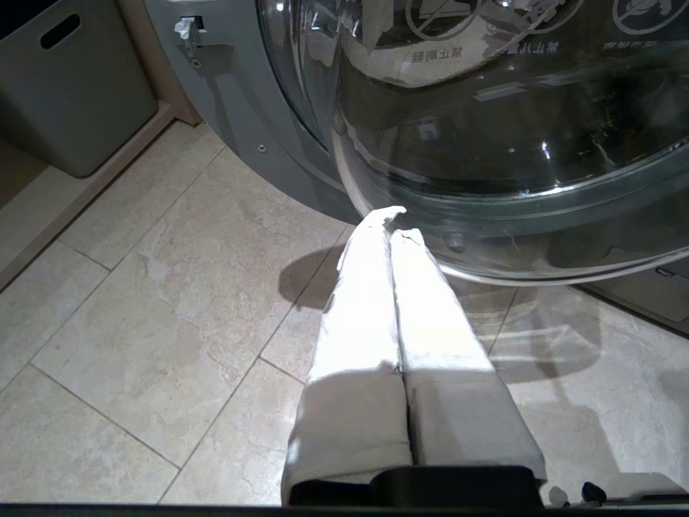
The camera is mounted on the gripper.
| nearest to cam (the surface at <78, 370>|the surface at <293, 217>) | surface at <78, 370> |
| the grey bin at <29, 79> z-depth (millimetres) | 721 |
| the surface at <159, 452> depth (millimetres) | 675 |
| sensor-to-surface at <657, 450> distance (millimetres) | 672 |
